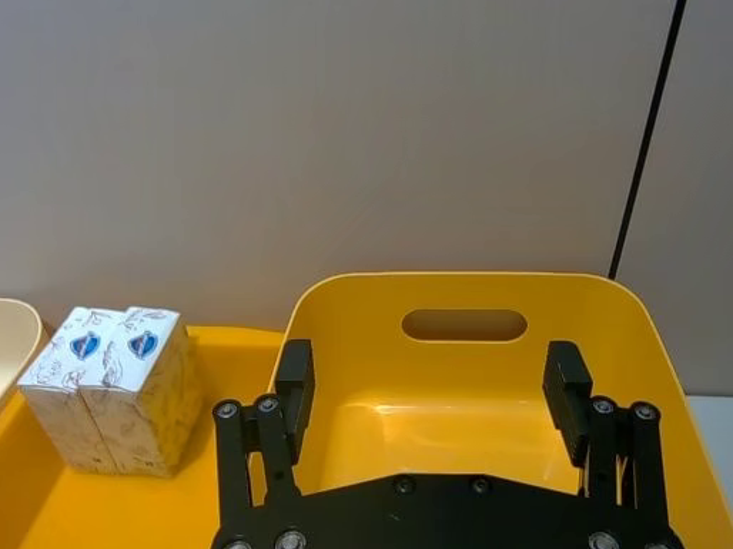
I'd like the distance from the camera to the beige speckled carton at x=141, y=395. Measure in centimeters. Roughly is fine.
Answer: 31
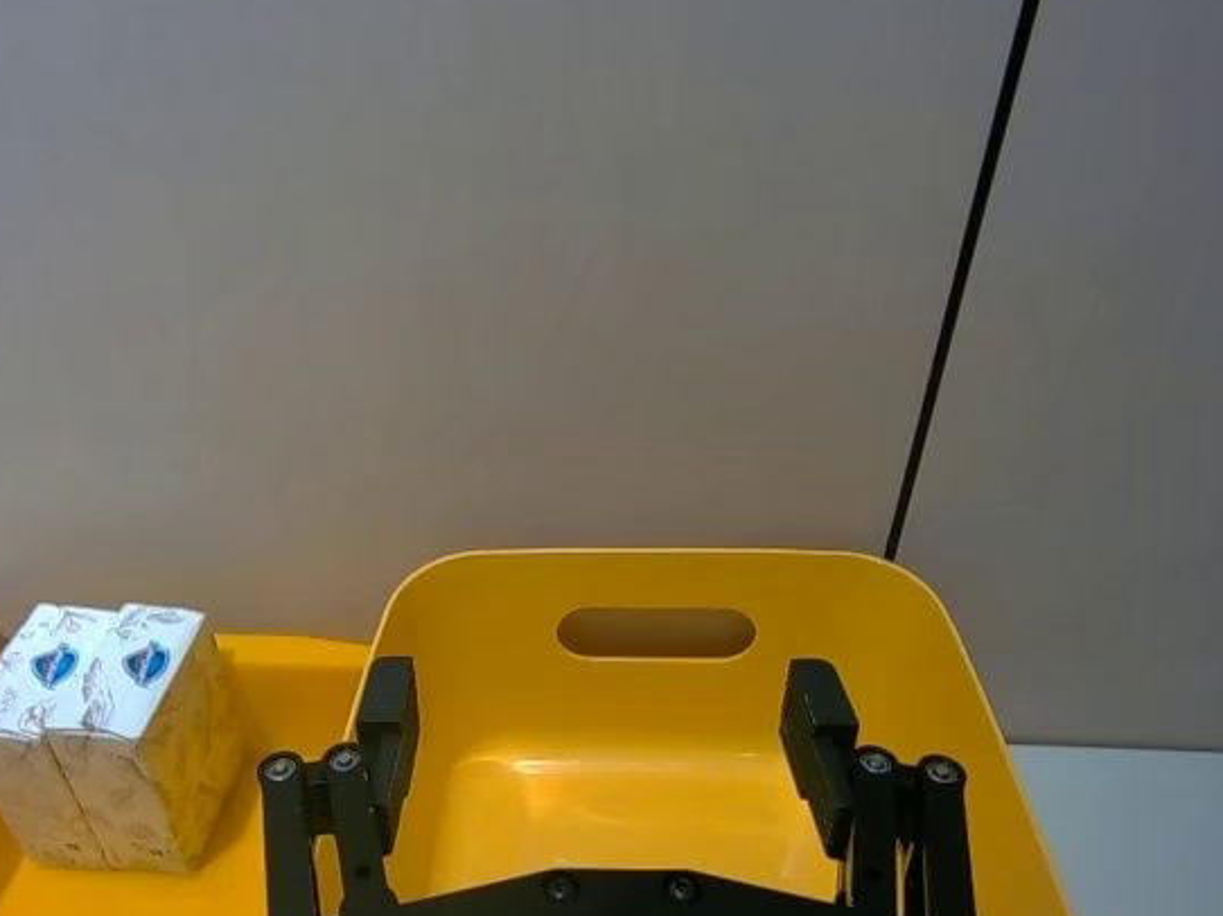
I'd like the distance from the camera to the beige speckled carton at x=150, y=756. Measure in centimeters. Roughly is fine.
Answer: 31
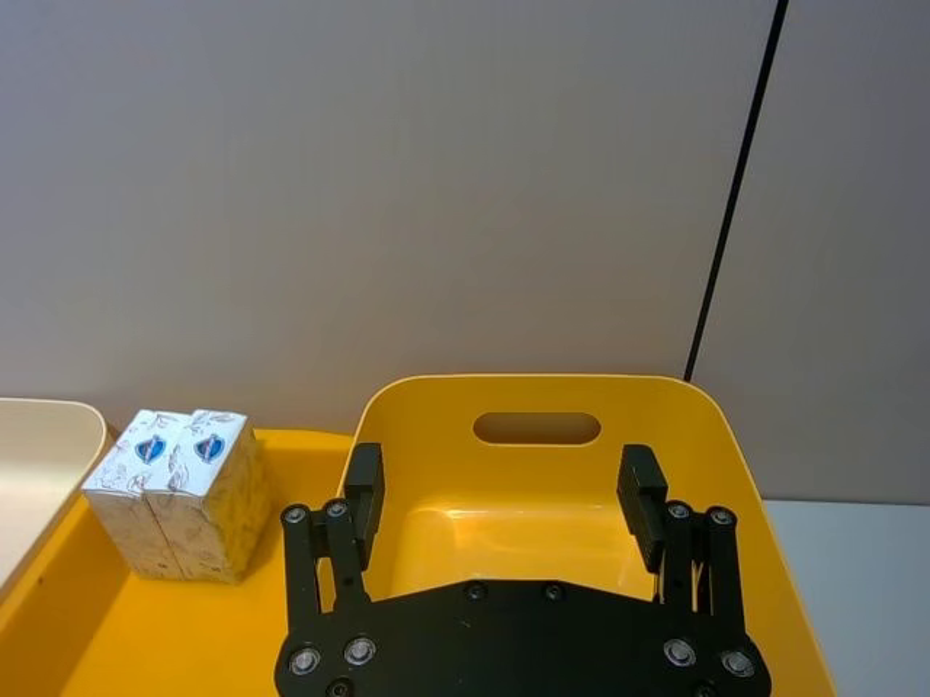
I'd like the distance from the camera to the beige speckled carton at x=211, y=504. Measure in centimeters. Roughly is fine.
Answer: 31
